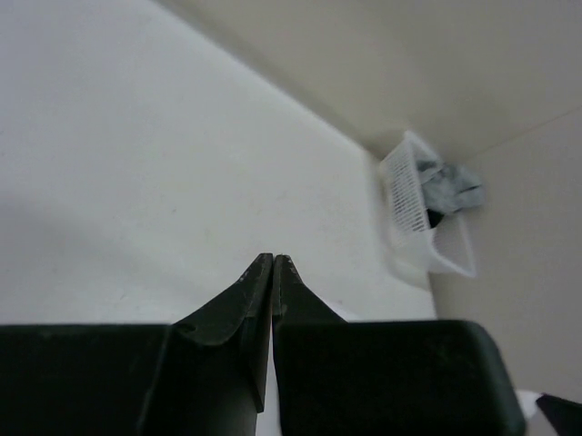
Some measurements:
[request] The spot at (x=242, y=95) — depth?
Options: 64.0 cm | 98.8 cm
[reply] 64.0 cm
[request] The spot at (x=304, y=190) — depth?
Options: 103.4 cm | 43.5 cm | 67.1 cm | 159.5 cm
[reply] 67.1 cm
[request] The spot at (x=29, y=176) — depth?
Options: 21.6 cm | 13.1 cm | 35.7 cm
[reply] 35.7 cm
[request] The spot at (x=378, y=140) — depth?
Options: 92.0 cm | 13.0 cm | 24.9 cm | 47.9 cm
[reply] 92.0 cm
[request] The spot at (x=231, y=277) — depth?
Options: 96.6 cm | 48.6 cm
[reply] 48.6 cm
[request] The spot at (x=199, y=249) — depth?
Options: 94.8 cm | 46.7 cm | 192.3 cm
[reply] 46.7 cm
